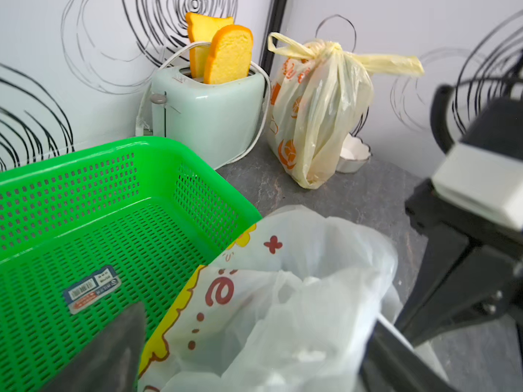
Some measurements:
how far should the hand go to the side and up or down to be in front of the plastic bag seen at (322, 92)
Use m. Roughly is fine. Answer: 0.14 right, 0.01 up
Please report the distance between the lens and the plastic bag seen at (322, 92). Use m. Roughly is fine. Just the number. Answer: 0.44
